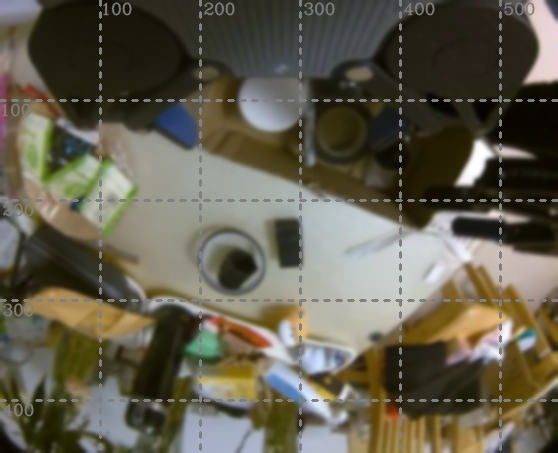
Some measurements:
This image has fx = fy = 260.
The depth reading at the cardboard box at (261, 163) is 22.1 centimeters.
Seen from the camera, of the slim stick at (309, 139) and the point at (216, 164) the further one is the point at (216, 164).
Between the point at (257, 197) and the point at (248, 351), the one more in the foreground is the point at (257, 197).
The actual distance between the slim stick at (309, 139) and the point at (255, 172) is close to 8.6 centimeters.
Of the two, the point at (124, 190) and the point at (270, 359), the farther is the point at (270, 359).
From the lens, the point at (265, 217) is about 32.4 centimeters away.
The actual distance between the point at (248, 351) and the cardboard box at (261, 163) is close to 33.1 centimeters.
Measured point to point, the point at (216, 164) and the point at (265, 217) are 8.9 centimeters apart.
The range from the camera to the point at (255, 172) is 29.3 centimeters.
